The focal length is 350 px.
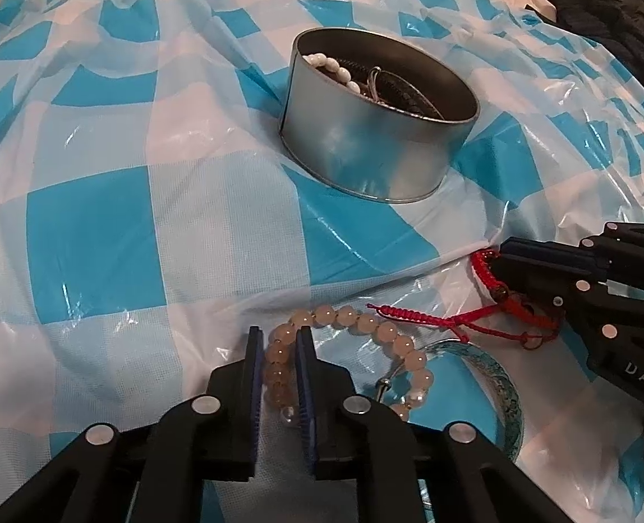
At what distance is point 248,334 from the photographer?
118 millimetres

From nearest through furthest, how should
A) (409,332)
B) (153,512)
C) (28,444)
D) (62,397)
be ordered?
(153,512)
(28,444)
(62,397)
(409,332)

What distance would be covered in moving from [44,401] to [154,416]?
44 mm

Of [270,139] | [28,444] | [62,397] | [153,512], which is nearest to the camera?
[153,512]

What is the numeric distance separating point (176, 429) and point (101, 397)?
0.06m

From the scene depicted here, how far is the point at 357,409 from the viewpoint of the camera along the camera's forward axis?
76 millimetres

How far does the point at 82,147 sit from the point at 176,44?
131mm

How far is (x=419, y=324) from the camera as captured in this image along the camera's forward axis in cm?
13.5

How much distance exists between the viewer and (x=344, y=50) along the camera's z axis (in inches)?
6.92

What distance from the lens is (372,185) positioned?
0.15 meters

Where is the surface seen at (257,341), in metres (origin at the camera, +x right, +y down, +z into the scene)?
(-0.021, 0.026, 0.109)

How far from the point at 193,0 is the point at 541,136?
0.28 meters

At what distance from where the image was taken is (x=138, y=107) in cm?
13.7

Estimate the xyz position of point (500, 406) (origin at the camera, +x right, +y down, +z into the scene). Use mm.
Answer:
(75, 59, 121)

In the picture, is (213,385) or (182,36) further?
(182,36)

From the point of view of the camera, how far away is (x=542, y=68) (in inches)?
9.78

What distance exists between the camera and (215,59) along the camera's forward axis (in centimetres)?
18.7

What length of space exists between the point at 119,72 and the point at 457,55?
26.4 centimetres

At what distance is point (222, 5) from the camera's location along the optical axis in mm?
240

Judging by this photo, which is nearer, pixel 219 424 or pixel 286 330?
pixel 219 424

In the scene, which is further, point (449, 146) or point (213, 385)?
point (449, 146)

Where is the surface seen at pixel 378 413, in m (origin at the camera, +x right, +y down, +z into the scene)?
(0.014, 0.035, 0.075)

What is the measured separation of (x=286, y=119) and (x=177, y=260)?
8.9cm
